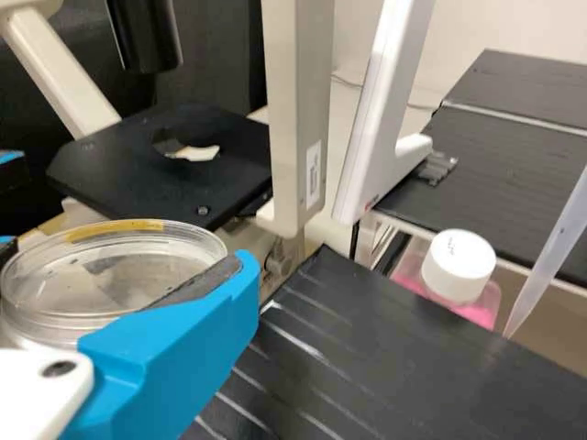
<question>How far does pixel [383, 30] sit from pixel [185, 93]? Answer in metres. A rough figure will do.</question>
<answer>0.64 m</answer>
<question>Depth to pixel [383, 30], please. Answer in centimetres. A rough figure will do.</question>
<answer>26 cm</answer>
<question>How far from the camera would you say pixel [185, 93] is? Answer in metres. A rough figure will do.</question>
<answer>0.83 m</answer>
